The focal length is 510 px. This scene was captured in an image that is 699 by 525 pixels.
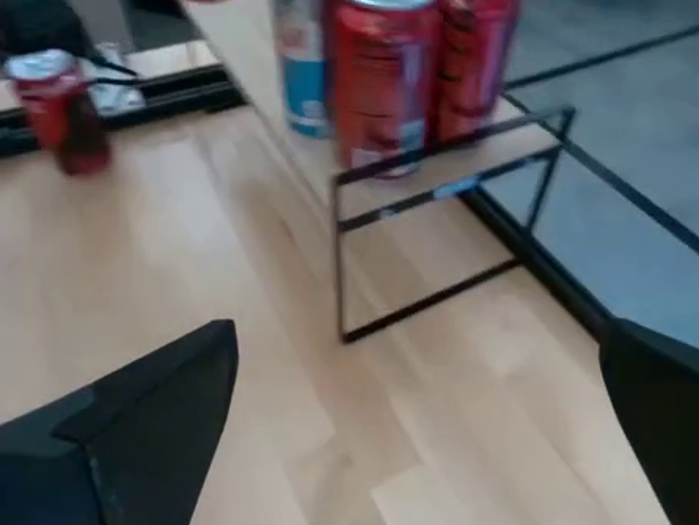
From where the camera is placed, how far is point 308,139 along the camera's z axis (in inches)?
15.68

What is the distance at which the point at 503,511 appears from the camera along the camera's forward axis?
0.359m

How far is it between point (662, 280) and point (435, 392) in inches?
59.77

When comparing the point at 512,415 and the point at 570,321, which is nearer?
the point at 512,415

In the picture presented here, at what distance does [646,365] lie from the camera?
0.090m

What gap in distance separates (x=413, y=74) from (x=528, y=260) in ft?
0.887

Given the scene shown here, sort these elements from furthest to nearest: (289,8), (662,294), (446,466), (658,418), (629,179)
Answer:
(629,179) → (662,294) → (446,466) → (289,8) → (658,418)

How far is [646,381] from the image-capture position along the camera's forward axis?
0.296ft

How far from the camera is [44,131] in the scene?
1.831ft

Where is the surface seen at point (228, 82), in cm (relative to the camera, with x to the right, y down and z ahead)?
(-16.9, -25.3, 72.4)

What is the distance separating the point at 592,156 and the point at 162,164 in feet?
6.312

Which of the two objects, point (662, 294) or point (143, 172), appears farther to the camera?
point (662, 294)

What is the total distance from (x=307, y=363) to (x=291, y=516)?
0.121 meters

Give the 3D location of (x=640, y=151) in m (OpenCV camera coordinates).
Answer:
(1.225, -0.467, 2.090)

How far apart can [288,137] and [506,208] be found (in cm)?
26.5

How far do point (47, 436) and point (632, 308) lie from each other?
1.730 metres

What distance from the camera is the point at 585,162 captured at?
6.724 feet

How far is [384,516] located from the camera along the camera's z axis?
35.9cm

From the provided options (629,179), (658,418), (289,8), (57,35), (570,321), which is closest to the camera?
(658,418)

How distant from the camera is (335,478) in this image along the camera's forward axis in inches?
14.80

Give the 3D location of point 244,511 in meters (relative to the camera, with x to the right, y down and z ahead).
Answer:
(-0.073, 0.175, 0.361)

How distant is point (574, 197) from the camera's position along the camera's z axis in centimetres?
188.1
